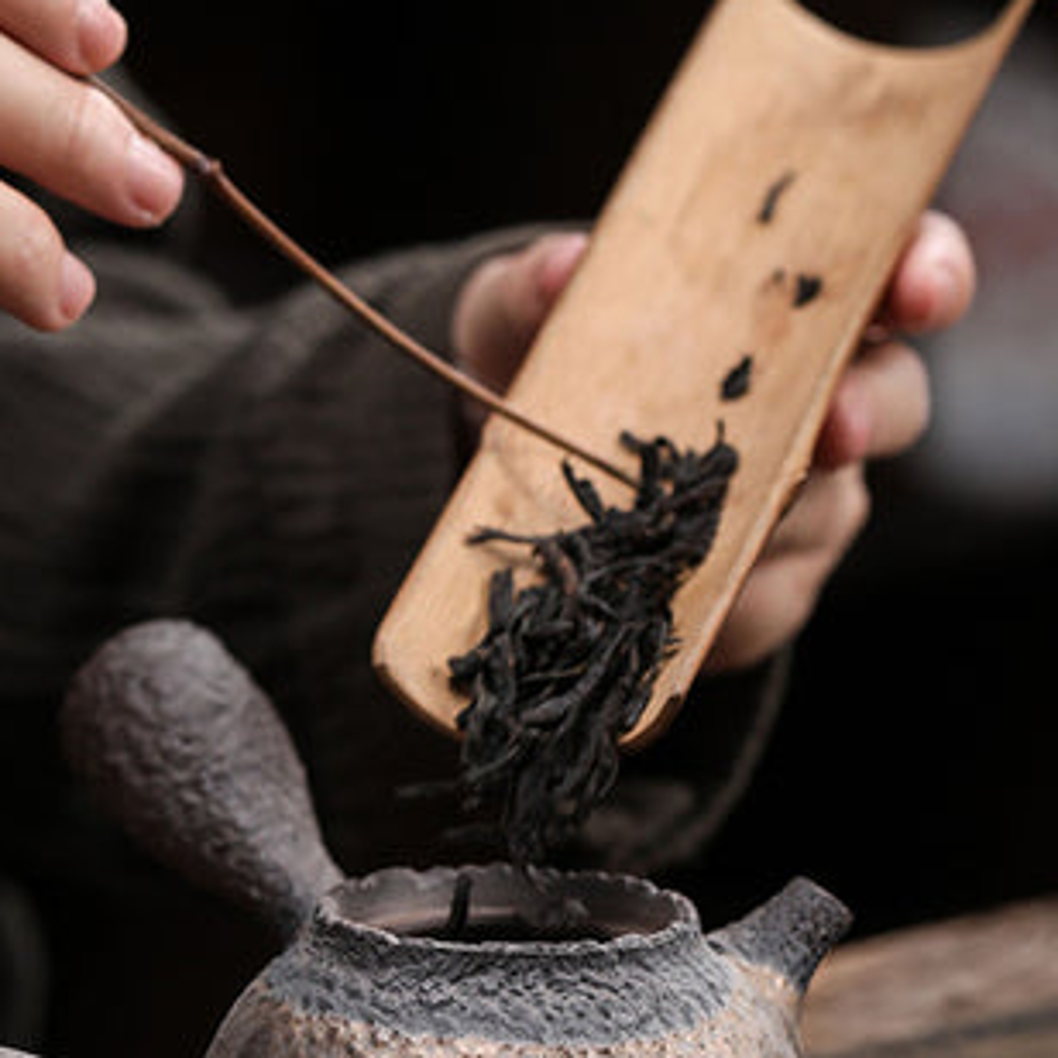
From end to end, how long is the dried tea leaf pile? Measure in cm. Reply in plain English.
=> It's about 7.4 cm long.
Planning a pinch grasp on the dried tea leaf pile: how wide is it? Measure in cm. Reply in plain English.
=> 3.1 cm
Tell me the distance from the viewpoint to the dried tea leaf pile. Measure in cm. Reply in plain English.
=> Estimated at 62.3 cm.
